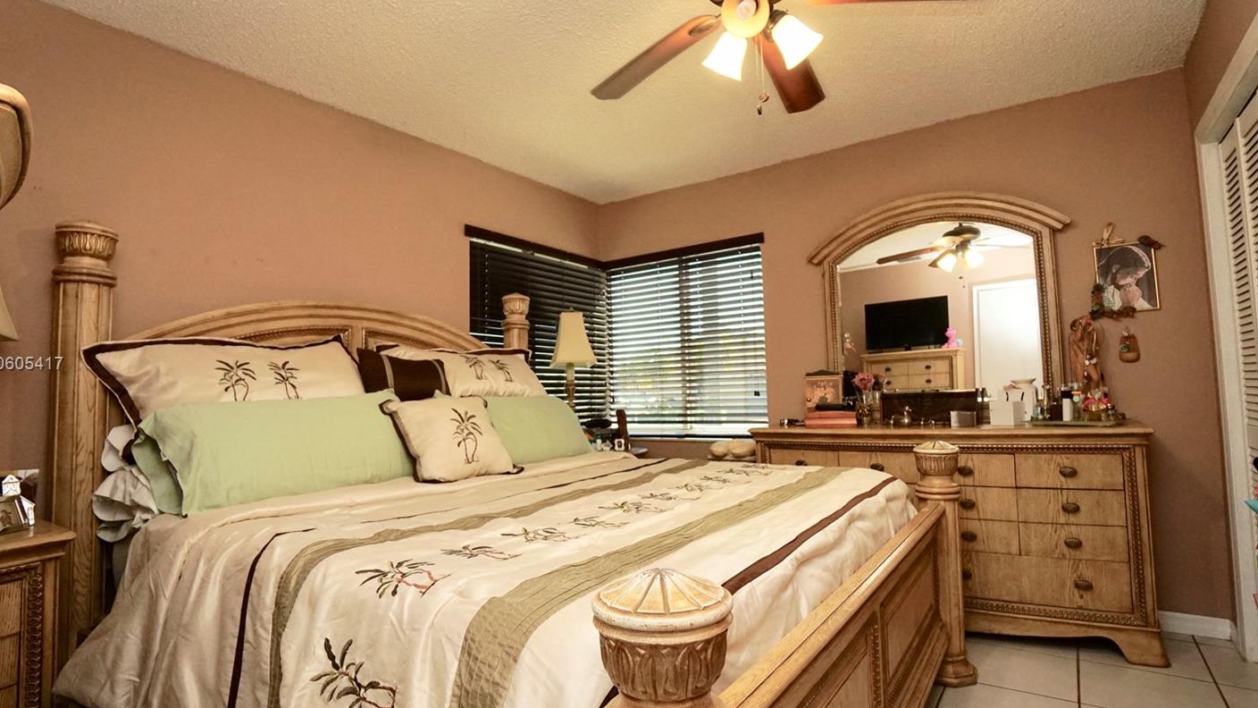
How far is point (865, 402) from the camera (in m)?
3.07
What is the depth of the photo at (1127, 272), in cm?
268.7
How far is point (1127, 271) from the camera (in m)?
2.67
